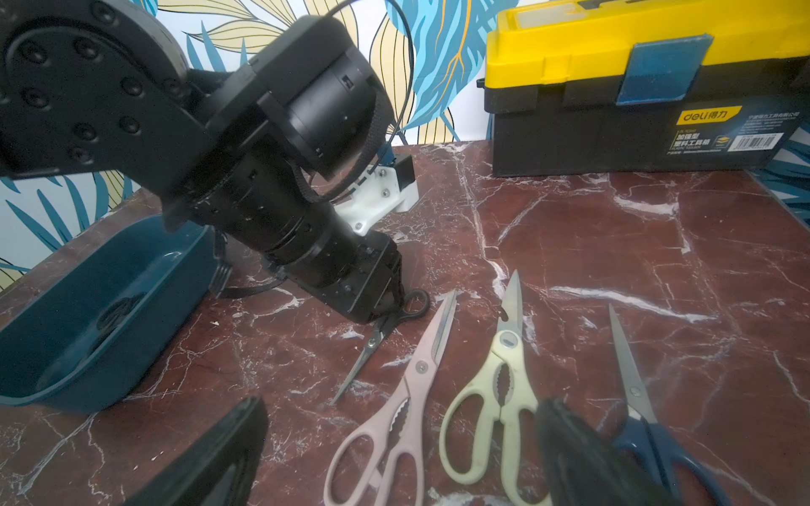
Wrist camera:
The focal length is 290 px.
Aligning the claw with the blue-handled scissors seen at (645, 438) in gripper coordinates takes 6.8 inches right and 4.4 inches down.
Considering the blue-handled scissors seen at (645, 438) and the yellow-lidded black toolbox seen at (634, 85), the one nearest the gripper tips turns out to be the blue-handled scissors.
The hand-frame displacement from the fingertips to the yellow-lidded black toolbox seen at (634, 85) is 10.3 inches right, 3.9 inches up and 11.8 inches forward.
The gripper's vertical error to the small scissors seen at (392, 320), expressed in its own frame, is 4.4 inches down.
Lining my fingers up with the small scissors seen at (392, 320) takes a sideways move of 0.3 inches left.
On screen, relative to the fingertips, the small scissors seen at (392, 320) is higher.
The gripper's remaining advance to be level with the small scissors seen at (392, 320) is 7.0 inches.
